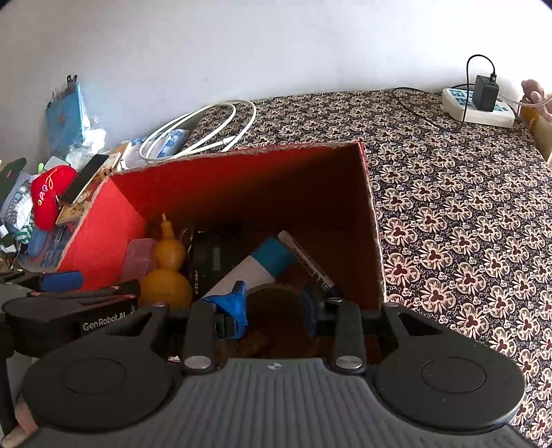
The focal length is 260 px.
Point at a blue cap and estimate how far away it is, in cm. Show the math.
Location: (273, 255)
Edges: (261, 244), (286, 269)
Apparent size = √((286 − 261)² + (269 − 244)²) = 35 px
Actual size ≈ 3.5 cm
Depth = focal length × actual size ÷ apparent size = 260 × 3.5 ÷ 35 = 26.0 cm
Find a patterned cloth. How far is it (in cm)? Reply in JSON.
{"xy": [464, 203], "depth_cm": 28.1}
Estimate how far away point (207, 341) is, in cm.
6.5
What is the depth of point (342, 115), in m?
0.45
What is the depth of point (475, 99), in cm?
33.9
